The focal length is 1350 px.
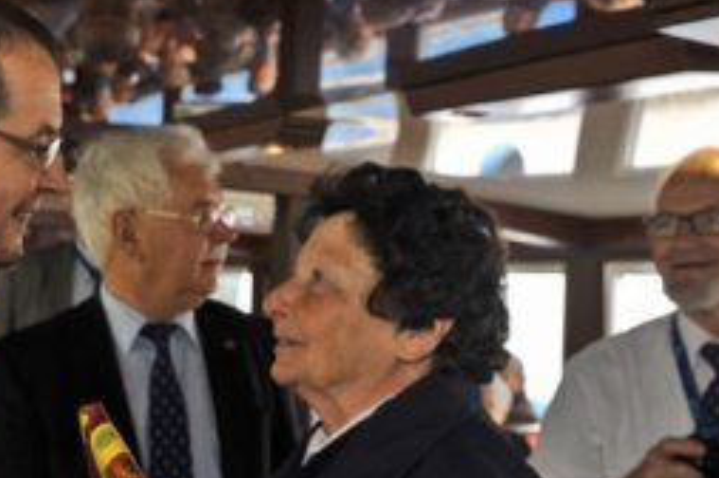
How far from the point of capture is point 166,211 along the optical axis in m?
2.83

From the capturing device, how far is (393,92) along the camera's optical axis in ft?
17.1

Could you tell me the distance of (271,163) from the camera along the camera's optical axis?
18.3 ft

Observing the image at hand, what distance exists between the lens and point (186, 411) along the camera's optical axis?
2.84 metres

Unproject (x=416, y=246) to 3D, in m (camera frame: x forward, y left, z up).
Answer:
(1.81, -0.07, -0.01)

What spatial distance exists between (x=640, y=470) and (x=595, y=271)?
15.0 feet

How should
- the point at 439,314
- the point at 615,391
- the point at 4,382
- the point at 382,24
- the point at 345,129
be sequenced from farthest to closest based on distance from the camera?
the point at 345,129
the point at 382,24
the point at 615,391
the point at 4,382
the point at 439,314

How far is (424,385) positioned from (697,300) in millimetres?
1481

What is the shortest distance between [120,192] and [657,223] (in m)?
1.20

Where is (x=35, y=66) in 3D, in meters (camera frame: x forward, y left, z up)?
(1.63, 0.39, 0.21)

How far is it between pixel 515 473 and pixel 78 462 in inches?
48.3

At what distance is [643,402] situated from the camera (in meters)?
3.17

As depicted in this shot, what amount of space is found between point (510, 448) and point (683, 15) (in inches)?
63.1

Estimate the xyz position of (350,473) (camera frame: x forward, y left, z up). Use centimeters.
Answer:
(167, 1, -29)

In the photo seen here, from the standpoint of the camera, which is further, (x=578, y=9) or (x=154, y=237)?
(x=578, y=9)

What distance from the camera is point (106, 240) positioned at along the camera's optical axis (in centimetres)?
287

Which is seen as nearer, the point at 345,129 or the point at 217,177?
the point at 217,177

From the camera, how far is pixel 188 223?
283cm

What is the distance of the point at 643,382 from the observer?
3177 millimetres

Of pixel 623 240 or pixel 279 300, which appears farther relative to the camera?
pixel 623 240

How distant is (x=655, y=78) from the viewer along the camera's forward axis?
393 centimetres

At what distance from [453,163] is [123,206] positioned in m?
5.91

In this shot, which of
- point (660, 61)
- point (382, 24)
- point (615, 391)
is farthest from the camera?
point (382, 24)
